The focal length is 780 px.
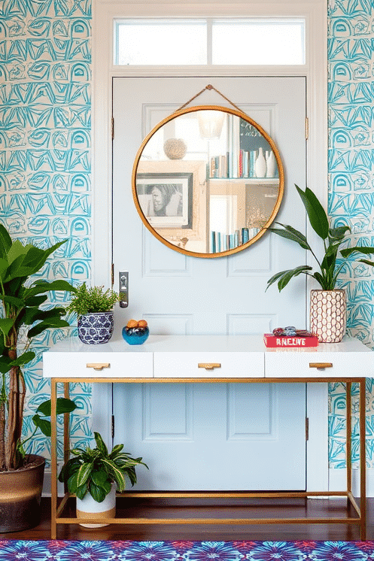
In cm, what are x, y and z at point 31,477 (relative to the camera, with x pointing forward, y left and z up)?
(346, 67, -84)

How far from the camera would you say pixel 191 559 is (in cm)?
316

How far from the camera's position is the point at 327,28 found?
377cm

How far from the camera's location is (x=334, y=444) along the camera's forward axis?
391 cm

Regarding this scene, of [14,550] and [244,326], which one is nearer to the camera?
[14,550]

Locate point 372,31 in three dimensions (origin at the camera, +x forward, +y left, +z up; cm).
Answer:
(377, -92, 123)

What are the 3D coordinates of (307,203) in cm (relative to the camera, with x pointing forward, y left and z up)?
(348, -54, 35)

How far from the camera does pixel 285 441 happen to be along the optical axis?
3.89m

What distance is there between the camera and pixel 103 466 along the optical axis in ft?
11.6

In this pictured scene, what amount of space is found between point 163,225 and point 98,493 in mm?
1269

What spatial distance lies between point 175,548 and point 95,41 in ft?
7.75

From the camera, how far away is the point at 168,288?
3.87 m

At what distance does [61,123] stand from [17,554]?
1.97 metres

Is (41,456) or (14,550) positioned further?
(41,456)

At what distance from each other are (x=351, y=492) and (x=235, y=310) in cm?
99

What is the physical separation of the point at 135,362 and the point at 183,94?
136 cm

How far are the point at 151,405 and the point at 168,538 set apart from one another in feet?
2.24

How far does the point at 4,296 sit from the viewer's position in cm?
335

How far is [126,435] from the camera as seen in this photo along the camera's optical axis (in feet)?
12.9

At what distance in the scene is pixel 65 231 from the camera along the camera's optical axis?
12.8 feet
